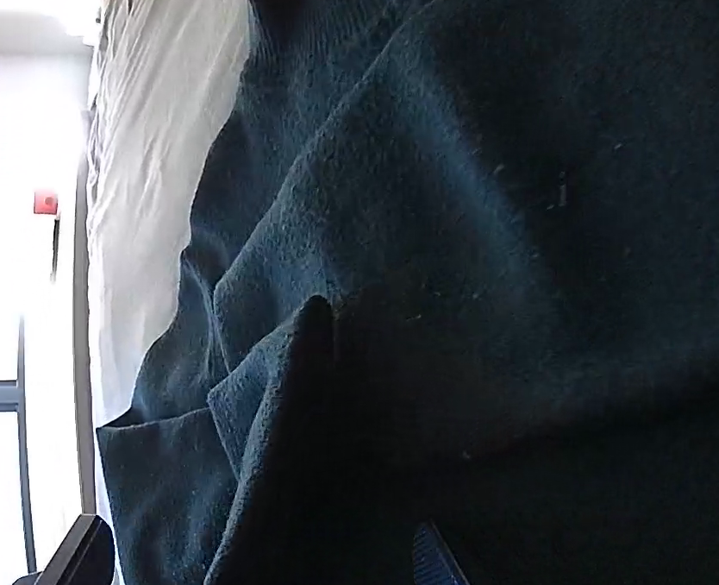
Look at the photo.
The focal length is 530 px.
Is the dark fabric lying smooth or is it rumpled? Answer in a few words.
Rumpled, with folds
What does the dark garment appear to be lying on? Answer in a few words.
A wrinkled white cloth
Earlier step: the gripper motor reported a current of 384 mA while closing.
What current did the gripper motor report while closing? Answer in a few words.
384 mA
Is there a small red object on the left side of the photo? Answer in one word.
Yes
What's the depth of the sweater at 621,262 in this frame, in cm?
9.0 cm
